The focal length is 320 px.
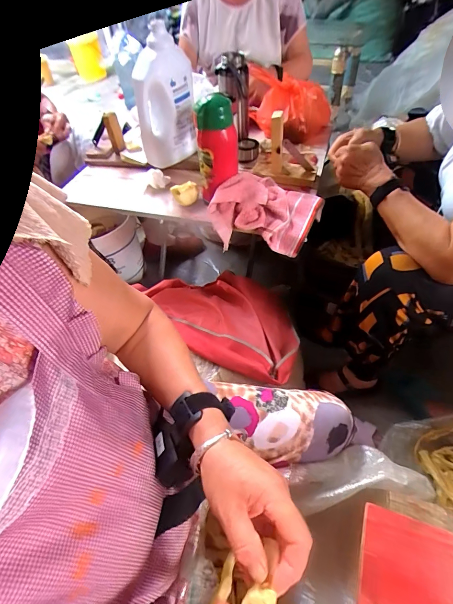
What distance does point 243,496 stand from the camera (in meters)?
0.26

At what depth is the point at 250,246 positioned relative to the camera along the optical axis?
1.25 m

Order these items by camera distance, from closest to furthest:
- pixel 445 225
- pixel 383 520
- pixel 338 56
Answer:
pixel 383 520 → pixel 445 225 → pixel 338 56

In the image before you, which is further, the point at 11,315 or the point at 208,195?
the point at 208,195

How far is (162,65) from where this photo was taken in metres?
0.70

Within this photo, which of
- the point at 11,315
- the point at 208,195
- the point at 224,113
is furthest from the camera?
the point at 208,195

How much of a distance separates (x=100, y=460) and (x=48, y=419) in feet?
0.23

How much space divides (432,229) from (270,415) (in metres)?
0.41

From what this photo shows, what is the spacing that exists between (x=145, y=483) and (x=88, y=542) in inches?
2.59

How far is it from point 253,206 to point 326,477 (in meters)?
0.47

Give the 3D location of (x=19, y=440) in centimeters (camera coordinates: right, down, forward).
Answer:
(-11.9, 8.0, 18.4)

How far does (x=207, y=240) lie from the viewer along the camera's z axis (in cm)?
136.7

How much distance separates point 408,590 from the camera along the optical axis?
321 mm

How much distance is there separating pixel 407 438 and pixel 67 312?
2.788 ft

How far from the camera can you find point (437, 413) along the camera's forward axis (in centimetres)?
80.5

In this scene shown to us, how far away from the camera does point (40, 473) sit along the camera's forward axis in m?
0.21

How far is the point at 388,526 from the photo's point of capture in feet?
1.17

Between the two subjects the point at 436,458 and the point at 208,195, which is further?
the point at 436,458

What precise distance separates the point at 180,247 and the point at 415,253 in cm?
90.3

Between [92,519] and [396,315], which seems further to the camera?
[396,315]

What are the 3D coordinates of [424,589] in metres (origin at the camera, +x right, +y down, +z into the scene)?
(0.200, 0.291, 0.321)

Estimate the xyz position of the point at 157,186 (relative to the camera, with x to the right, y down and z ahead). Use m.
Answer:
(-0.165, -0.276, 0.763)

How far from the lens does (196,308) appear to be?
83.9 cm
